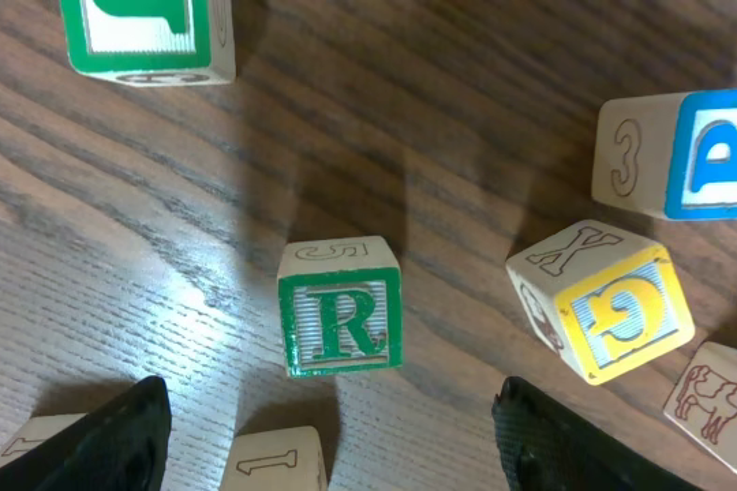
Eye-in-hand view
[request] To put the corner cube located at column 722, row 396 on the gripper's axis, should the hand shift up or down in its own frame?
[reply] Down
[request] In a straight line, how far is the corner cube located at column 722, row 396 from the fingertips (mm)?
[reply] 131 millimetres
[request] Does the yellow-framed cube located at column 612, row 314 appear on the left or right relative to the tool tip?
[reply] Right
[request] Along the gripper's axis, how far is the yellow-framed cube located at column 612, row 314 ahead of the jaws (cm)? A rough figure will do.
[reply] 2 centimetres
